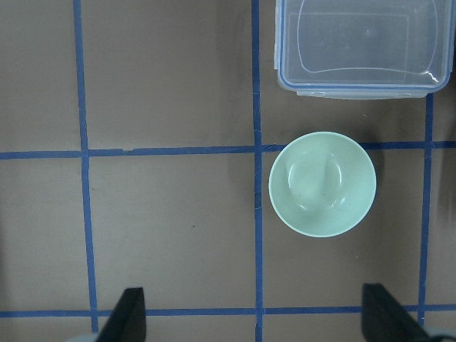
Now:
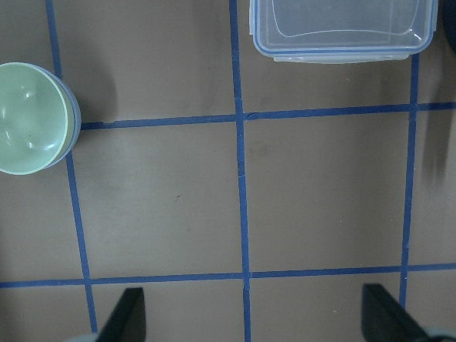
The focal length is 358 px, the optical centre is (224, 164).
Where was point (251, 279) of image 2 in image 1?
[264, 316]
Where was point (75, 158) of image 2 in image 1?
[92, 184]
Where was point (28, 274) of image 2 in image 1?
[33, 303]
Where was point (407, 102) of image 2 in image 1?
[423, 139]
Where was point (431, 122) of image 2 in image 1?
[445, 159]
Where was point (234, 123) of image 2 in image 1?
[252, 154]
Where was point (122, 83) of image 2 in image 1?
[144, 112]
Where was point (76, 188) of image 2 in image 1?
[90, 214]
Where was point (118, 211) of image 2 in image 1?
[131, 240]
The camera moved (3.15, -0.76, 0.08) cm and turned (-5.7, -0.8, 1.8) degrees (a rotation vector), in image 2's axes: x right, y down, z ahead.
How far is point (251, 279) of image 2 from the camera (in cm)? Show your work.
In image 1: (264, 316)
Lens distortion: small
Corrected for the turn = (264, 316) rotated by (5.7, 0.8, -1.8) degrees = (272, 274)
Disparity in x = 272 − 251 = 21 px
Pixels from centre = 272 − 224 = 48 px
Depth = (focal length × move right − pixels from centre × move ahead) / disparity = (358 × 3.15 − 48 × 0.08) / 21 = (1127.7 − 3.84) / 21 = 1123.86 / 21 = 53.5 cm
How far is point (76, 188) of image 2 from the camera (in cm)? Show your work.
In image 1: (90, 214)
Lens distortion: small
Corrected for the turn = (90, 214) rotated by (5.7, 0.8, -1.8) degrees = (98, 182)
Disparity in x = 98 − 76 = 22 px
Pixels from centre = 98 − 224 = -126 px
Depth = (focal length × move right − pixels from centre × move ahead) / disparity = (358 × 3.15 − (-126) × 0.08) / 22 = (1127.7 − (-10.08)) / 22 = 1137.78 / 22 = 51.7 cm
